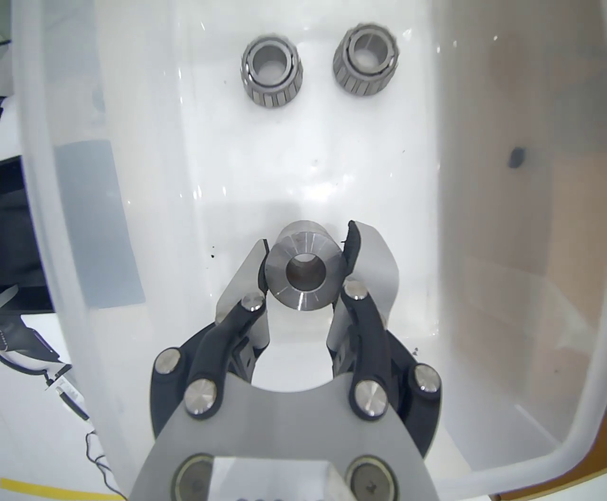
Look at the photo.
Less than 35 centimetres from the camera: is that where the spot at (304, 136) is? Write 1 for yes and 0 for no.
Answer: 1
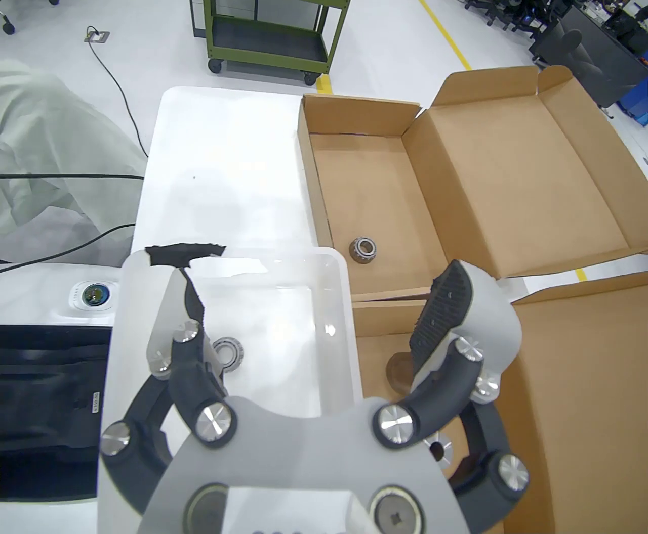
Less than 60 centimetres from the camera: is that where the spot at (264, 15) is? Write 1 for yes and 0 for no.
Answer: 0
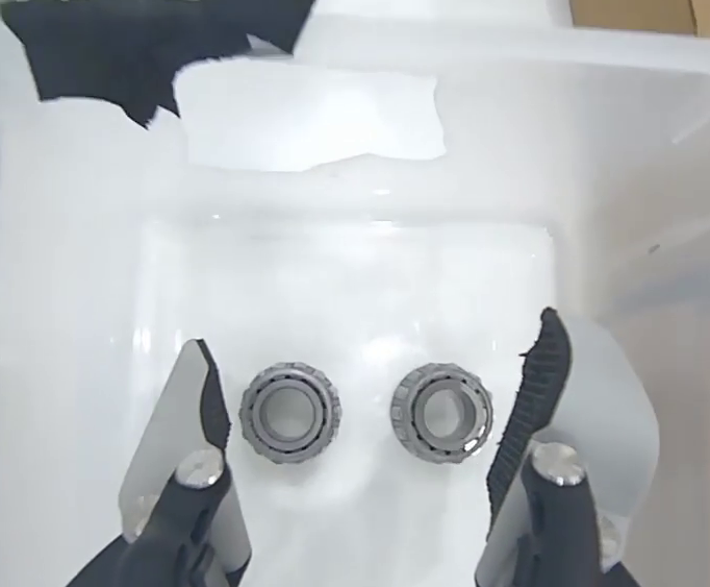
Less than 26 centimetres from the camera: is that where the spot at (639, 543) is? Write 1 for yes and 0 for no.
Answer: 1
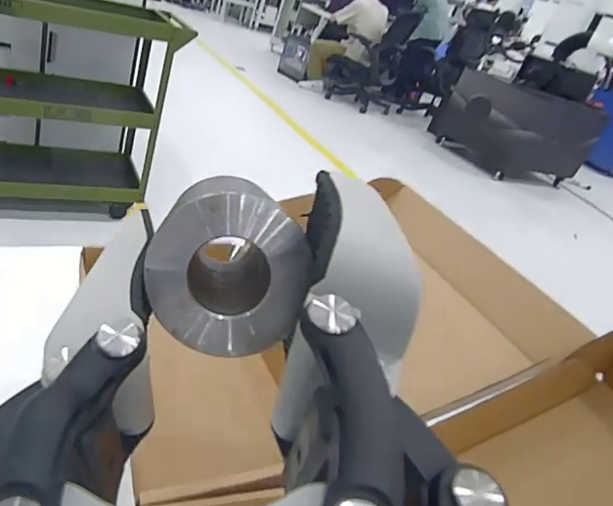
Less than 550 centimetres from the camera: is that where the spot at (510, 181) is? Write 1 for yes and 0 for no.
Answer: 1
